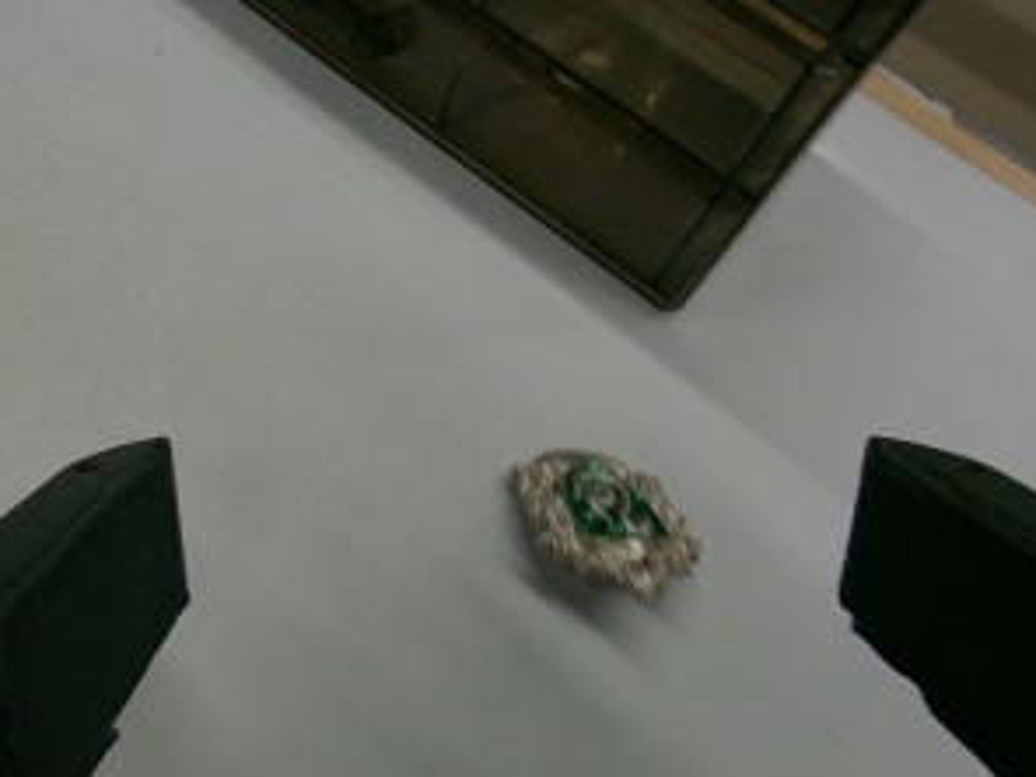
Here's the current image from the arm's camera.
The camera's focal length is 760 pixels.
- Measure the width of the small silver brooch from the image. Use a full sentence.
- For the small silver brooch, the width is 3.6 cm.
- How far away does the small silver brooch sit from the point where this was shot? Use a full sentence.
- Relative to the camera, the small silver brooch sits at a depth of 13.9 cm.
